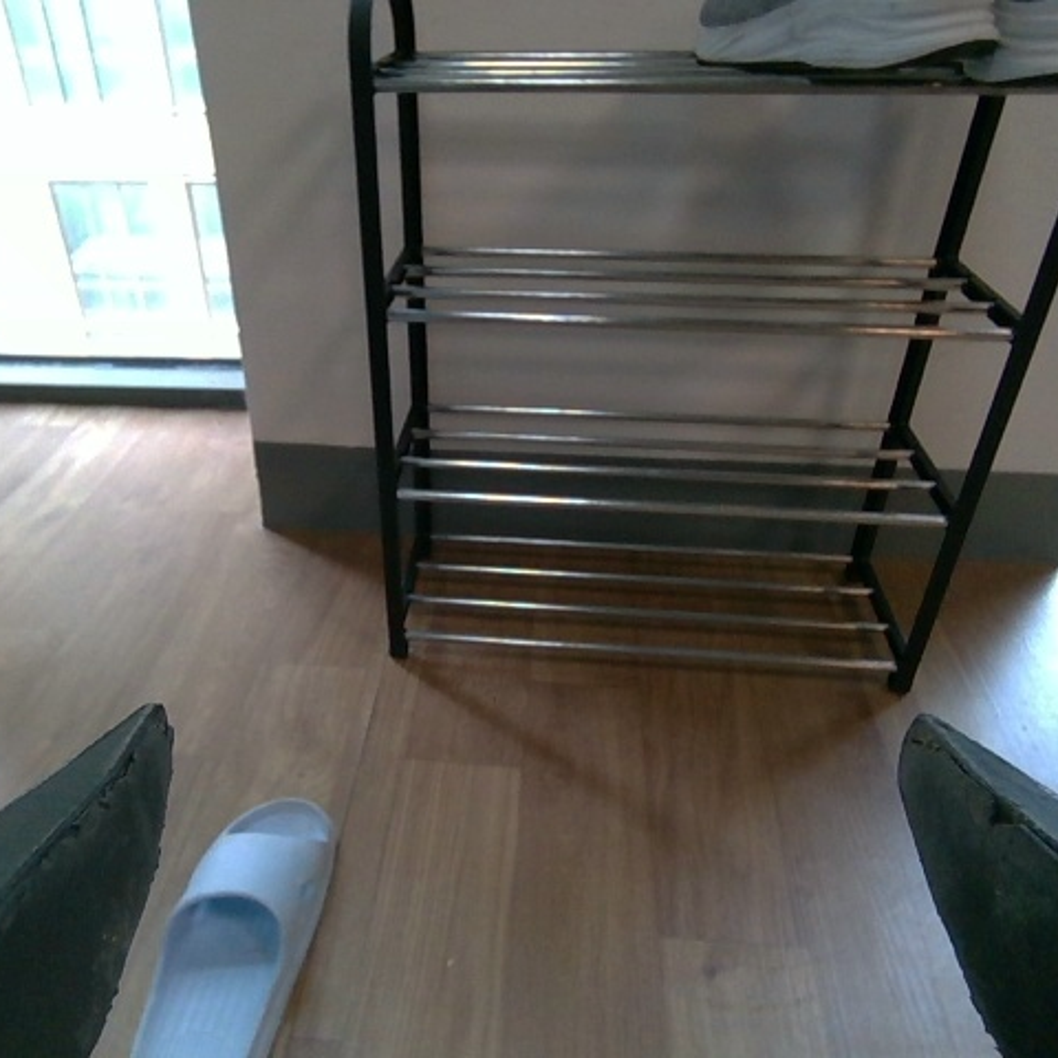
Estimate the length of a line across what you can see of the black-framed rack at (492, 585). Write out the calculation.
Actual size: about 47.8 cm
Edges: (367, 324), (1016, 394)
Size in the image = sqrt((1016 - 367)^2 + (394 - 324)^2) = 653 px
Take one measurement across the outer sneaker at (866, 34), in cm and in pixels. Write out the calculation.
Actual size: about 16.9 cm
Edges: (699, 34), (997, 34)
Size in the image = 997 - 699 = 298 px
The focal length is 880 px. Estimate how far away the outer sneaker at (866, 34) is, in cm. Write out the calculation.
Depth = focal length * actual size / size in the image = 880 * 16.9 / 298 = 49.9 cm
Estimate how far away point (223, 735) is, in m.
0.788
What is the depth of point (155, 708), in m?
0.098
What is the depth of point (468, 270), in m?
0.793
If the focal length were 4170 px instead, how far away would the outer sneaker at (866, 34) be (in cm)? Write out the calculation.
Depth = focal length * actual size / size in the image = 4170 * 16.9 / 298 = 236.5 cm
